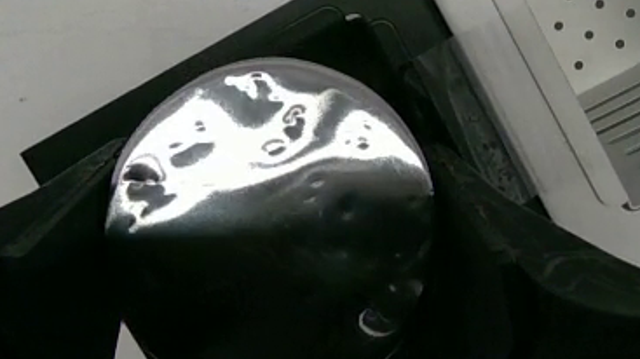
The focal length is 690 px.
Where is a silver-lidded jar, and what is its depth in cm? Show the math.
Position in the image: (269, 232)
Opposite edges: (110, 203), (426, 258)
Size in pixels = sqrt((426 - 110)^2 + (258 - 203)^2) = 321 px
True size: about 5.4 cm
Distance from the camera = focal length * true size / size in pixels = 690 * 5.4 / 321 = 11.6 cm
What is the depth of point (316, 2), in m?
0.161
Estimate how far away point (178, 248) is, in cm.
11.3
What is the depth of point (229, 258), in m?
0.112
